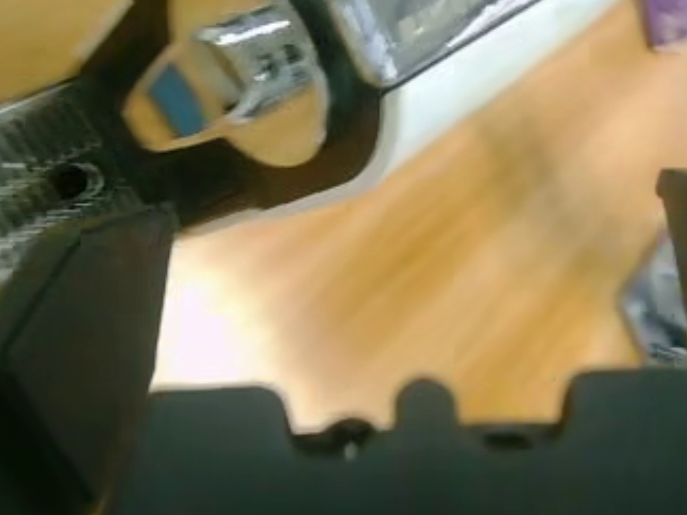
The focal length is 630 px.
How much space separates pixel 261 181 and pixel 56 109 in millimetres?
127

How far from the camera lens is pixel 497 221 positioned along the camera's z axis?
0.528 metres

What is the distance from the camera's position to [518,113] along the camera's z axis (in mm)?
564

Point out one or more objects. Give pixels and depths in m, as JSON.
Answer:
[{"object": "chrome spout", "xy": [240, 64], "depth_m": 0.174}, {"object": "drip grate", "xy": [28, 172], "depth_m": 0.290}]

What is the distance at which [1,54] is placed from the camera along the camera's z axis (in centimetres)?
31.1

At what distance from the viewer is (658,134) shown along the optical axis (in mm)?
739

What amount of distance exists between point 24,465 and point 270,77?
12.2 centimetres

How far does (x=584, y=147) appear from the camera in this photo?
0.628 meters

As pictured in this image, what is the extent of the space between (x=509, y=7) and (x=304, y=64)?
8.0 centimetres

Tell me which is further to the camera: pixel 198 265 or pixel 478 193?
pixel 478 193

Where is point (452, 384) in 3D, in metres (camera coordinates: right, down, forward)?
(0.084, 0.098, 0.477)

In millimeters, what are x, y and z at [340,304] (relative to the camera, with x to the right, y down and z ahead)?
(-2, 31, 418)

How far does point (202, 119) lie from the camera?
0.622 feet

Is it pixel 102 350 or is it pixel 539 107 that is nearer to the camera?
pixel 102 350

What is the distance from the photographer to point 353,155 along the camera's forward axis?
196 millimetres

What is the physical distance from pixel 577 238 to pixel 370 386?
0.299 meters

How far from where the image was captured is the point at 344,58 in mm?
176

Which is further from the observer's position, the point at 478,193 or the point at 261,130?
the point at 478,193
